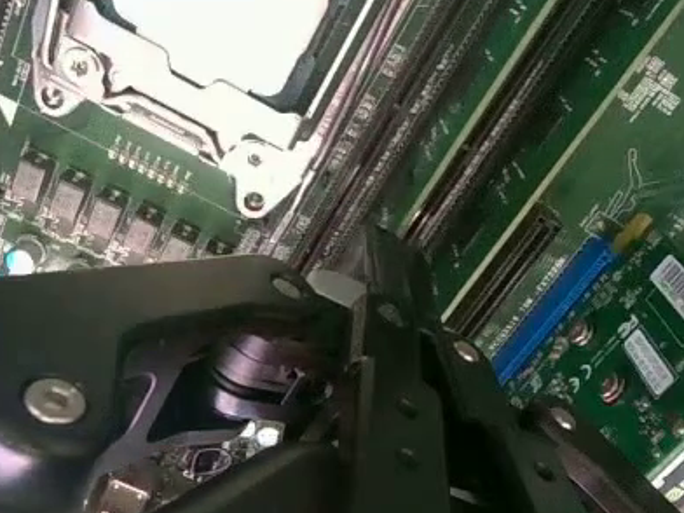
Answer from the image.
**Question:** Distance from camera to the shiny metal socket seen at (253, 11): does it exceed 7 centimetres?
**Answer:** Yes

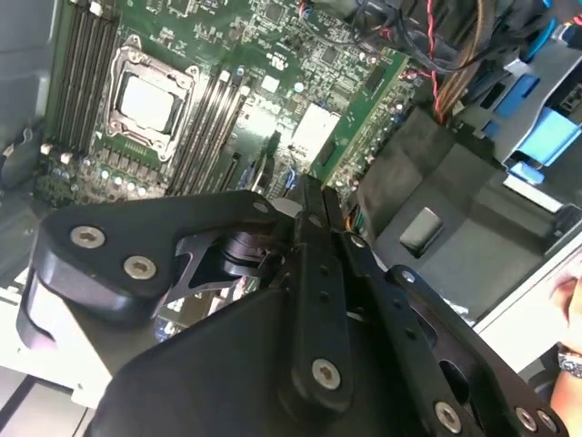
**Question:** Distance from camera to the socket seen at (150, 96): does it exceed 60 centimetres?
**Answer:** No

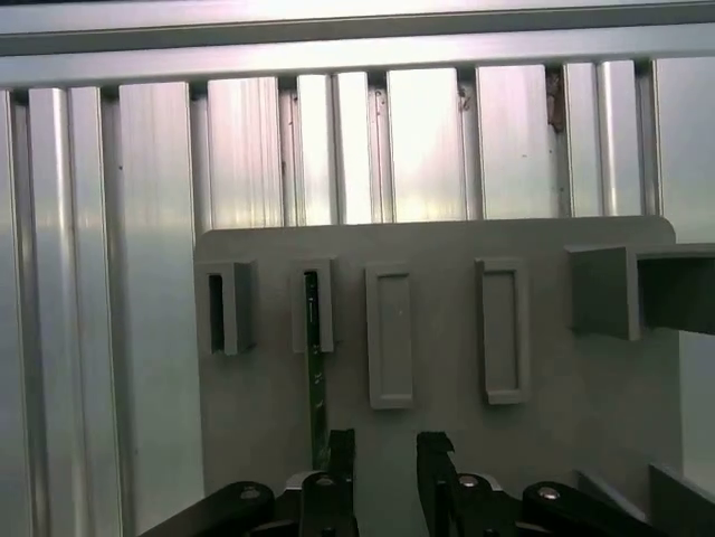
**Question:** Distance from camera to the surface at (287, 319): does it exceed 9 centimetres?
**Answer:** Yes

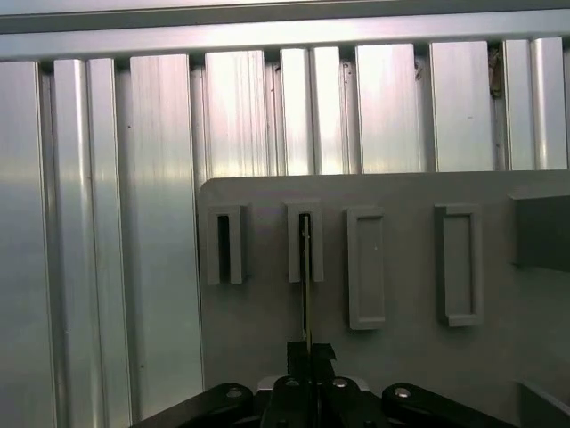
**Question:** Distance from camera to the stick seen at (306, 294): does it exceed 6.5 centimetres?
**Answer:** Yes

